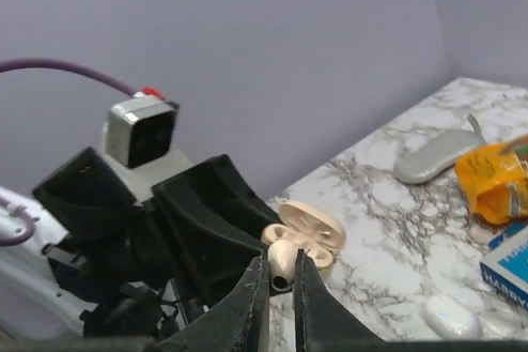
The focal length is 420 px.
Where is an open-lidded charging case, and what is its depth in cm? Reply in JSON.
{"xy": [310, 227], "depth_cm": 28.4}
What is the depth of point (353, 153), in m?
0.848
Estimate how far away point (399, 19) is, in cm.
85.2
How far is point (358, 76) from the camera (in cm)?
85.7
